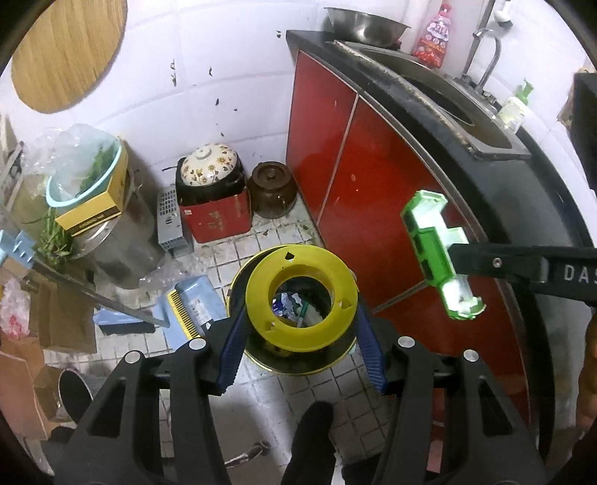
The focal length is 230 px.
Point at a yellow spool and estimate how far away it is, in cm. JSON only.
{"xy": [289, 261], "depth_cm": 12.1}
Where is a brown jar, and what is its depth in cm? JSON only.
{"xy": [272, 185], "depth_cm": 88.6}
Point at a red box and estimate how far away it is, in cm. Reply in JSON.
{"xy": [224, 218], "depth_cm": 85.6}
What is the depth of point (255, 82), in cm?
66.3
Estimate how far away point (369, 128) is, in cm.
42.6
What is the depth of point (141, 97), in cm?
51.8
